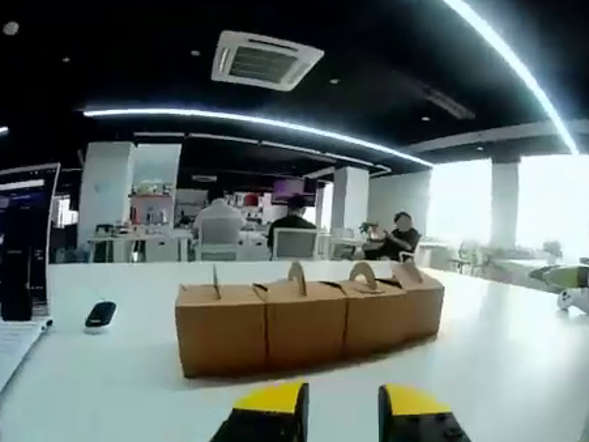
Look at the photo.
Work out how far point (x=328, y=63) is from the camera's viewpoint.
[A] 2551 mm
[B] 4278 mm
[A]
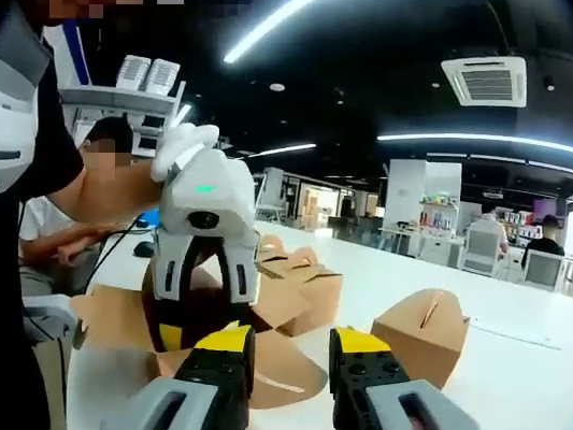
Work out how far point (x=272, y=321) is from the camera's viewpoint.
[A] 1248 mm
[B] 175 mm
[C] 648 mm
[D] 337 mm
[B]
